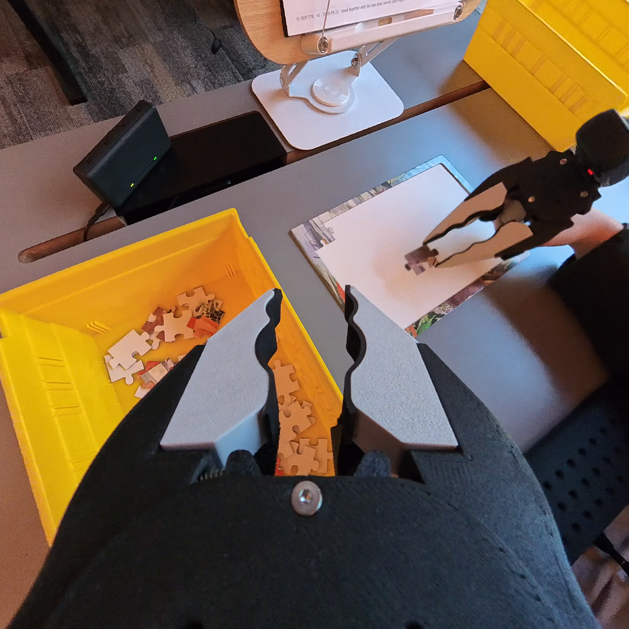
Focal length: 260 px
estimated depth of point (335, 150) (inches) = 16.5
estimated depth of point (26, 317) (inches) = 9.1
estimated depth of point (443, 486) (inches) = 2.2
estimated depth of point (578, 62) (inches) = 15.6
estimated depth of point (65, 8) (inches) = 54.4
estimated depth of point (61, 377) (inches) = 9.2
